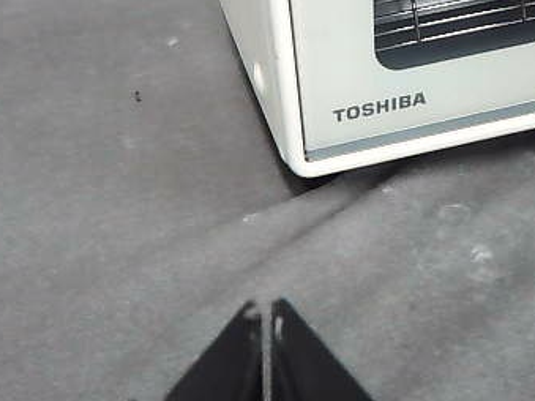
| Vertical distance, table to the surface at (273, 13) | 10.4 cm. |
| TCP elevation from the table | 11.9 cm. |
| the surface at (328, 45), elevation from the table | 8.6 cm. |
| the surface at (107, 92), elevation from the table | 0.0 cm. |
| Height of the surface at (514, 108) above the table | 3.7 cm. |
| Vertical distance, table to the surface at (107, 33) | 0.0 cm. |
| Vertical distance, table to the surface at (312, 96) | 6.3 cm. |
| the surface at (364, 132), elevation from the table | 4.0 cm. |
